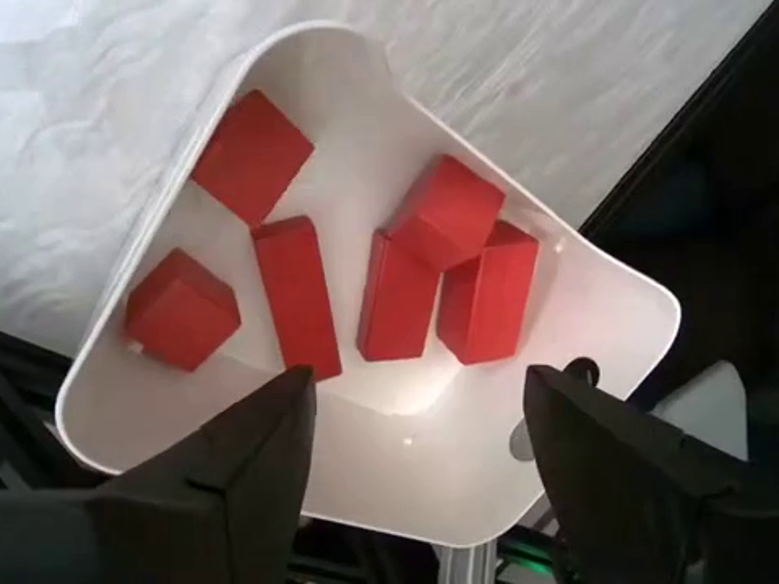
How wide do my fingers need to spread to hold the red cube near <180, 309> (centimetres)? 3.6
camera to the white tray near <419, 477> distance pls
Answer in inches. 9.5
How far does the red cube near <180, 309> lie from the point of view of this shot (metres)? 0.183
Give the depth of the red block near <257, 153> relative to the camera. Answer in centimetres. 17.2
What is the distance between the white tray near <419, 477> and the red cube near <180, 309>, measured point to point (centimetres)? 13.4
